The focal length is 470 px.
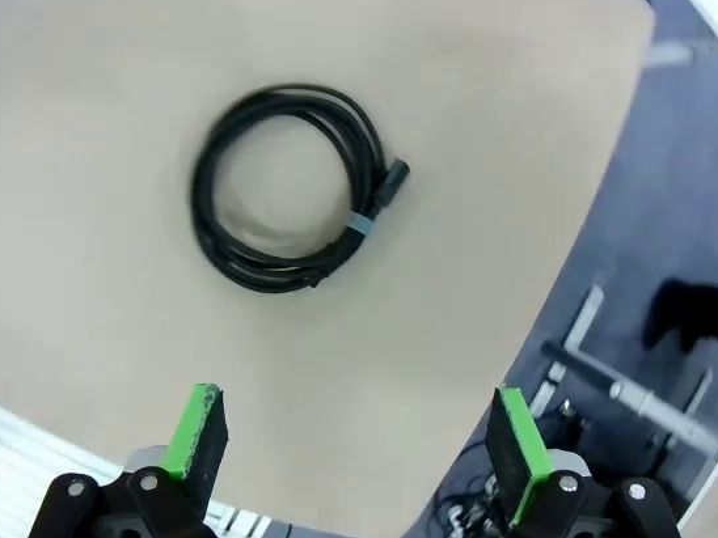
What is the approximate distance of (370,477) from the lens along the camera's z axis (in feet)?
1.238

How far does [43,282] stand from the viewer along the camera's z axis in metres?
0.283

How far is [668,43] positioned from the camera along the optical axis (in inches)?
55.41

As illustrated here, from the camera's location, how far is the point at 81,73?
264 mm

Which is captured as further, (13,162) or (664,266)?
(664,266)

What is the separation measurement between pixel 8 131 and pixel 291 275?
0.231 metres

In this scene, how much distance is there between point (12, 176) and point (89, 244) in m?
0.079

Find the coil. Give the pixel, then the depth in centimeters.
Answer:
[202,198], 28.7 centimeters

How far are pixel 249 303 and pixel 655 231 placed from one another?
172.9 cm

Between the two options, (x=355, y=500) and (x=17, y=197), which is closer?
(x=17, y=197)

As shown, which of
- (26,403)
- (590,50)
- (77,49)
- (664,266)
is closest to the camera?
(77,49)

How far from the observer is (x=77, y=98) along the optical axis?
0.267 metres

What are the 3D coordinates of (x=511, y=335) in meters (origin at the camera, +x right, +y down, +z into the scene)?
(0.129, 0.056, 0.385)

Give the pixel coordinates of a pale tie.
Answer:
[362,225]

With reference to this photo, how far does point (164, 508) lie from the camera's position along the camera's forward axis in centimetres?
7.9

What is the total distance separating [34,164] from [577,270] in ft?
5.082

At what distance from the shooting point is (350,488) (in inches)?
14.77

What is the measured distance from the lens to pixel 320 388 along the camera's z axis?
349mm

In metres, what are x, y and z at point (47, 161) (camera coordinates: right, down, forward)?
(-0.212, -0.074, 0.269)
